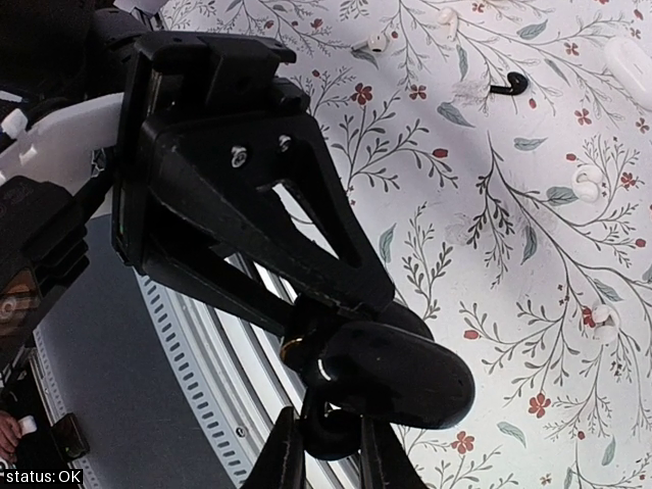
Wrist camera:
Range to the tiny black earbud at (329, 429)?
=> Depth: 3.2 in.
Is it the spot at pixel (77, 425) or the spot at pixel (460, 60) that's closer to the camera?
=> The spot at pixel (460, 60) is in front.
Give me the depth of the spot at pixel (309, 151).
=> That's 4.7 in.
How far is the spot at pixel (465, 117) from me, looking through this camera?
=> Its depth is about 9.3 in.
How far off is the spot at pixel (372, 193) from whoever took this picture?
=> Estimated at 10.2 in.
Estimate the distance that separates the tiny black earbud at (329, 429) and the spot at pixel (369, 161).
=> Just about 8.5 in.
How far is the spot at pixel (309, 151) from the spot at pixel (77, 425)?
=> It's about 22.9 in.
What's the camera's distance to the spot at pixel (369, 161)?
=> About 10.3 in.
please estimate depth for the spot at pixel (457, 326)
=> I'd say 9.0 in.
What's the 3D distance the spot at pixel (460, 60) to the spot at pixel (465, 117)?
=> Roughly 2.0 in.
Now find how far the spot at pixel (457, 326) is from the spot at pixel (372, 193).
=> 4.6 in or so.
